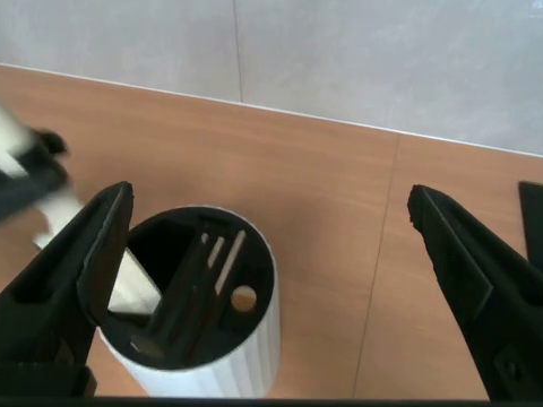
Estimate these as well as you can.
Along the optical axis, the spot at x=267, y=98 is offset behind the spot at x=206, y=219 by 417 mm.
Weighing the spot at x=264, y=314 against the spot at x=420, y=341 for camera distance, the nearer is the spot at x=264, y=314.
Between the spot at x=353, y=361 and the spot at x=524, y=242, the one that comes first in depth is the spot at x=353, y=361.
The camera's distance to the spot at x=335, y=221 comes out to 600 mm.
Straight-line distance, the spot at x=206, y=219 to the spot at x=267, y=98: 478 mm.
